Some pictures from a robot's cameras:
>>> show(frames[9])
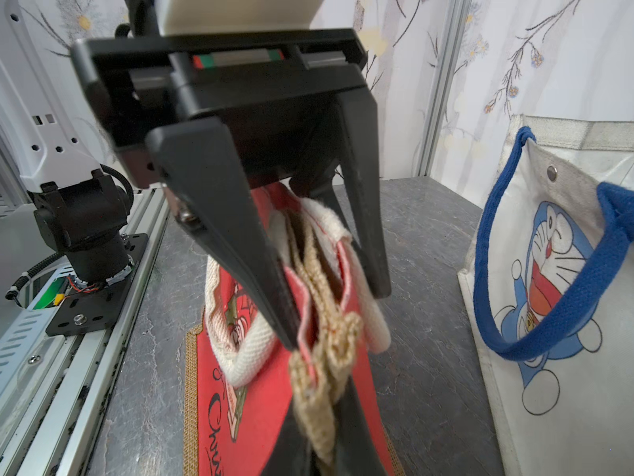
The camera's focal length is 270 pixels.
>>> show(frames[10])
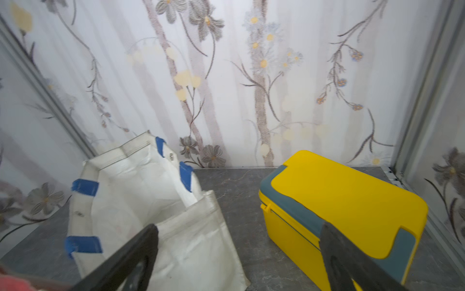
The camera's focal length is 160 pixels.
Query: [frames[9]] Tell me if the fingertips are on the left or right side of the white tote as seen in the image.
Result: Left.
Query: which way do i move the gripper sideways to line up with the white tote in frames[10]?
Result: Left.
